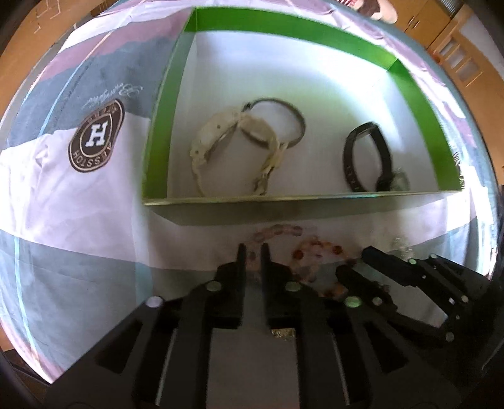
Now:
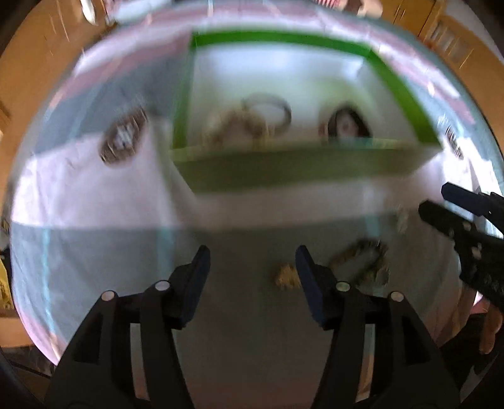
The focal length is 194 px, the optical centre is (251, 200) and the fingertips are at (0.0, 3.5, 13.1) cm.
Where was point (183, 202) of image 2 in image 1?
[162, 231]
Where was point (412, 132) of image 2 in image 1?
[428, 156]
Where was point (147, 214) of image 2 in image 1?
[120, 241]
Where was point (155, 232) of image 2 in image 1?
[131, 263]
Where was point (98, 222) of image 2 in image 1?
[67, 242]
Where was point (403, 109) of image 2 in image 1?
[421, 131]
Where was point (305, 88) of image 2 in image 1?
[320, 92]
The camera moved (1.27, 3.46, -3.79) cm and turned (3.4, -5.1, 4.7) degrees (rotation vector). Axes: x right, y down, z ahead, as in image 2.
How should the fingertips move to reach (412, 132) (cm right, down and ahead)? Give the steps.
Same point in image 1: (428, 156)
Lens distortion: too large to triangulate
Estimated depth ≈ 17.7 cm
Right of the camera ≈ 21.0 cm
Down from the camera ≈ -8.9 cm
Offset = (right, down, depth) − fingertips = (21.0, -8.9, 17.7) − (0.0, 3.5, 13.1) = (21.0, -12.4, 4.6) cm
Between the fingers? no
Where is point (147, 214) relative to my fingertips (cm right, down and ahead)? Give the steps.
Same point in image 1: (120, 241)
Lens distortion: too large to triangulate
Estimated depth ≈ 16.9 cm
Right of the camera ≈ -10.1 cm
Down from the camera ≈ 1.3 cm
Offset = (right, down, depth) − fingertips = (-10.1, 1.3, 16.9) − (0.0, 3.5, 13.1) = (-10.1, -2.2, 3.8) cm
Between the fingers? no
